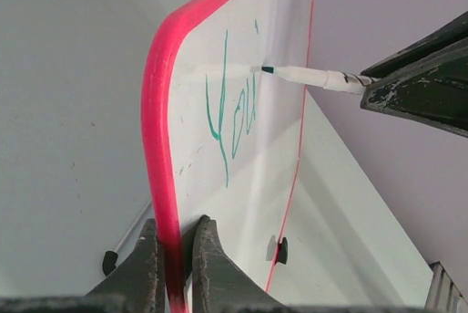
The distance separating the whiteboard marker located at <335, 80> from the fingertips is 5.0 in.
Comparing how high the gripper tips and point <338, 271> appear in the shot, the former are higher.
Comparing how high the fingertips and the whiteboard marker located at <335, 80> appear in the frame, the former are lower.
